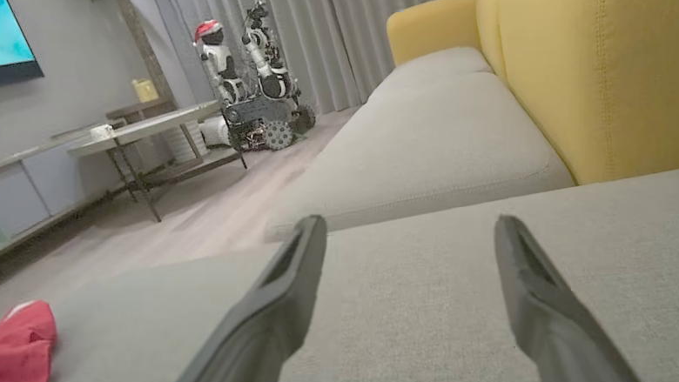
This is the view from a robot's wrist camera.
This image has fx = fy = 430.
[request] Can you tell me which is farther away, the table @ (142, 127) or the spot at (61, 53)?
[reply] The spot at (61, 53) is farther.
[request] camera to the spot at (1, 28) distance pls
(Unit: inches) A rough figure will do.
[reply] Its depth is about 104 inches.
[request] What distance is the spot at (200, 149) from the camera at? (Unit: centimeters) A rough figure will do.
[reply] Roughly 369 centimeters.
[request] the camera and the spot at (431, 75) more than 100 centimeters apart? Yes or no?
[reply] yes
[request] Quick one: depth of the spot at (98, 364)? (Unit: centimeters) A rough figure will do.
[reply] Maybe 45 centimeters.
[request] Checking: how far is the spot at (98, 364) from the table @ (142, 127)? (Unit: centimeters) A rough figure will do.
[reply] roughly 202 centimeters
